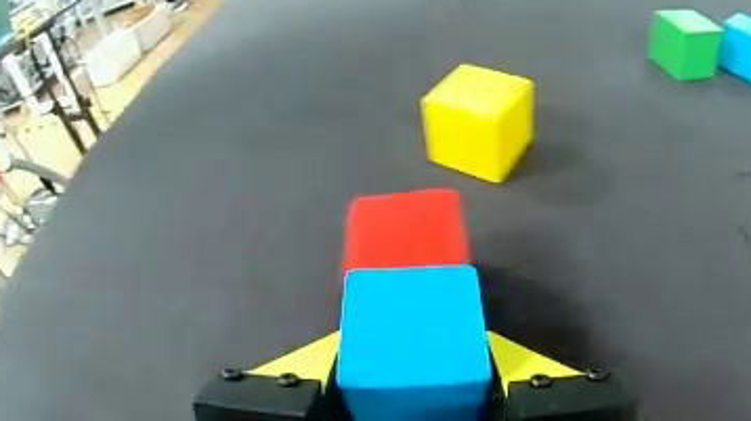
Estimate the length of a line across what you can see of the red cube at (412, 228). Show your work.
Actual size: about 3.0 cm
Endpoints: (345, 232), (466, 225)
Size in pixels = sqrt((466 - 345)^2 + (232 - 225)^2) = 121 px
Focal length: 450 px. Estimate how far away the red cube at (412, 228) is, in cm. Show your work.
Depth = focal length * actual size / size in pixels = 450 * 3.0 / 121 = 11.2 cm
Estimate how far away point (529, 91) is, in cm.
16.3
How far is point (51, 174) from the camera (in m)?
0.467
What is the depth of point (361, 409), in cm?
8.0
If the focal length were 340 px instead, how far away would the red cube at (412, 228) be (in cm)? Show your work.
Depth = focal length * actual size / size in pixels = 340 * 3.0 / 121 = 8.4 cm
